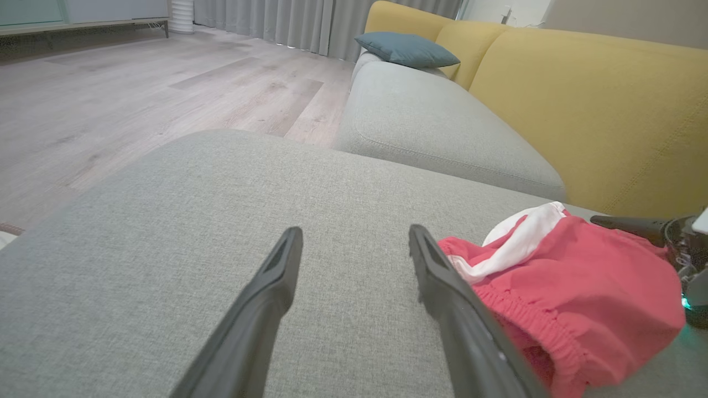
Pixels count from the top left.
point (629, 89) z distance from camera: 57.1cm.
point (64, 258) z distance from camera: 18.6cm.
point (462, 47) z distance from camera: 163.4cm.
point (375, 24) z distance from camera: 241.2cm.
